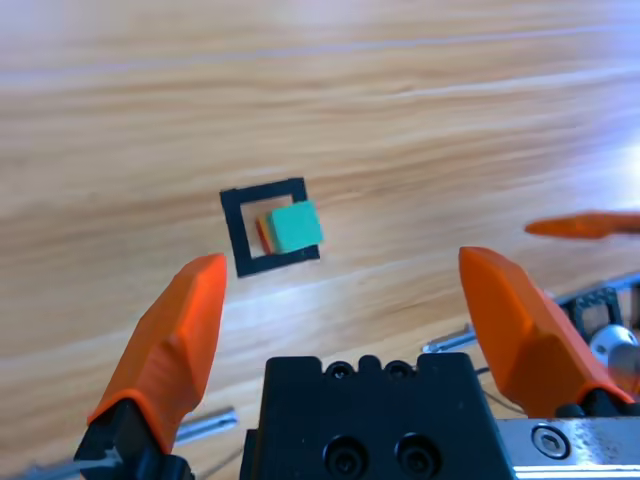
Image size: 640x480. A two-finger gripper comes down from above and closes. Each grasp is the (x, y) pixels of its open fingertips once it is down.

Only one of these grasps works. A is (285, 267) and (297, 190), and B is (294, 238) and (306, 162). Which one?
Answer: A

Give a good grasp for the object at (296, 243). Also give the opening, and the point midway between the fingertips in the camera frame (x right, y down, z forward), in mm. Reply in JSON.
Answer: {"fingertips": [[260, 238], [320, 219]], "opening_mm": 70, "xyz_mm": [-30, -16, 425]}

